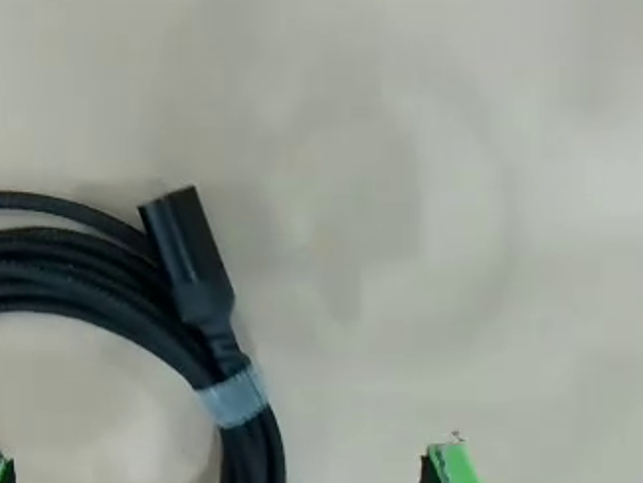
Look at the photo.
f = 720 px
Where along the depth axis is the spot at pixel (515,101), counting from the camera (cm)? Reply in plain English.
In this image, the depth of the spot at pixel (515,101) is roughly 20.3 centimeters.
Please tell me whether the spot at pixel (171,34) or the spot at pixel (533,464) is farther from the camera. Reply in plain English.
Of the pair the spot at pixel (171,34) and the spot at pixel (533,464), the one farther out is the spot at pixel (533,464).
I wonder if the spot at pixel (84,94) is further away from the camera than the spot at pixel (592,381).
no
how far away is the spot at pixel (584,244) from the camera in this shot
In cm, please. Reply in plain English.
In camera coordinates, the spot at pixel (584,244) has a depth of 21.8 centimeters.
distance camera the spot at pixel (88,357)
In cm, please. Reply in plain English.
The spot at pixel (88,357) lies at roughly 18.0 centimeters from the camera.
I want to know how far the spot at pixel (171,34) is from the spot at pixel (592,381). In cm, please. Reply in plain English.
Measured point to point, the spot at pixel (171,34) and the spot at pixel (592,381) are 17.2 centimeters apart.
